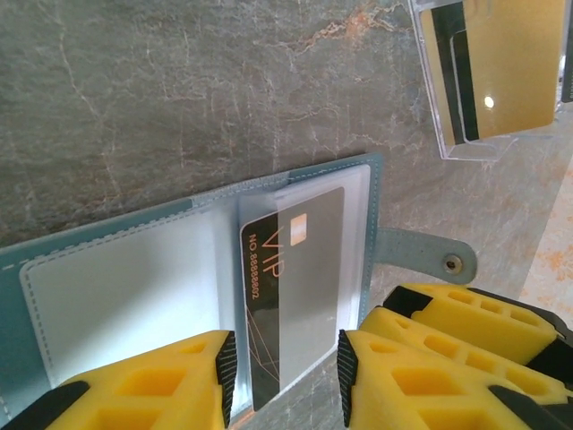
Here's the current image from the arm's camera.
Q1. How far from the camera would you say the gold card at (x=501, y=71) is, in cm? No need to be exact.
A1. 17 centimetres

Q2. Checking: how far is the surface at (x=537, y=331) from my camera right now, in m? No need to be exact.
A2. 0.14 metres

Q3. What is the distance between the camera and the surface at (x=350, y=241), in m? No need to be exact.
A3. 0.17 metres

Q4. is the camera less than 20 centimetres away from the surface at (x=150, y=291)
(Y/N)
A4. Y

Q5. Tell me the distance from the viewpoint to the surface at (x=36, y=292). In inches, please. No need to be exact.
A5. 3 inches

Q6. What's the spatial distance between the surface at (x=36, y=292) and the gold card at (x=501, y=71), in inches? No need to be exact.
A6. 8 inches

